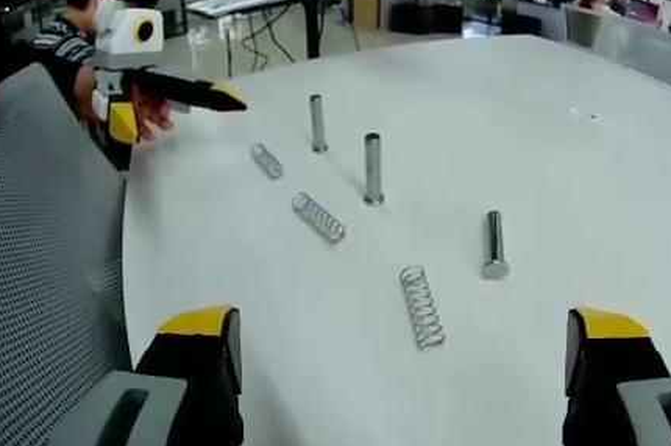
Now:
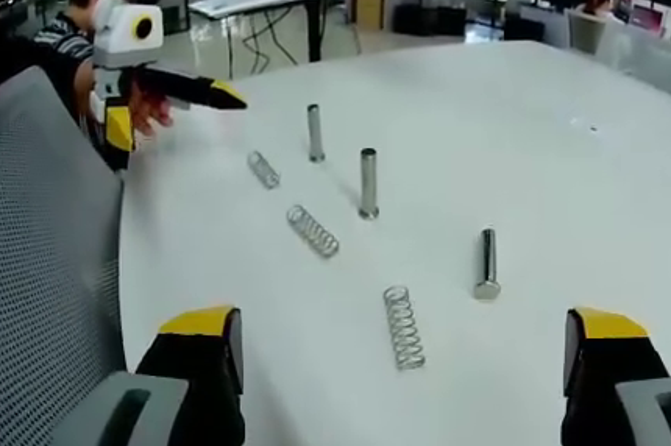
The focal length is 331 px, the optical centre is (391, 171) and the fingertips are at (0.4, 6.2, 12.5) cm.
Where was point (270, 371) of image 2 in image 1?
[270, 369]
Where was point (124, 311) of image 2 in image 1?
[127, 308]
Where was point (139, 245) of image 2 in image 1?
[142, 241]
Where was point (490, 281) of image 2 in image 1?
[498, 260]
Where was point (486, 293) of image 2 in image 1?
[494, 273]
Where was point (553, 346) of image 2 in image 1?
[558, 342]
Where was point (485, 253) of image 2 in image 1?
[492, 234]
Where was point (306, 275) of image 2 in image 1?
[312, 262]
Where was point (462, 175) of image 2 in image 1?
[465, 162]
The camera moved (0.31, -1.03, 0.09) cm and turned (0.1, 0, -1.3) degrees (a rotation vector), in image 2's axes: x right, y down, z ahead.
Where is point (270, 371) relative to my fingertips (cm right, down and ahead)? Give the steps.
In image 1: (270, 369)
Lens distortion: too large to triangulate
Depth ≈ 15.0 cm
Right of the camera ≈ -6.7 cm
Down from the camera ≈ 11.1 cm
From the fingertips = (right, down, depth) − fingertips = (-6.7, 11.1, 15.0) − (0.4, 6.2, 12.5) = (-7.1, 4.9, 2.5) cm
If I closed now, would that point be between the fingertips? no
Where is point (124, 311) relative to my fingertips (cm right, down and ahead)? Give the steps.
In image 1: (127, 308)
Lens distortion: too large to triangulate
Depth ≈ 16.5 cm
Right of the camera ≈ -19.4 cm
Down from the camera ≈ 10.2 cm
From the fingertips = (right, down, depth) − fingertips = (-19.4, 10.2, 16.5) − (0.4, 6.2, 12.5) = (-19.8, 4.0, 4.0) cm
If I closed now, would that point be between the fingertips? no
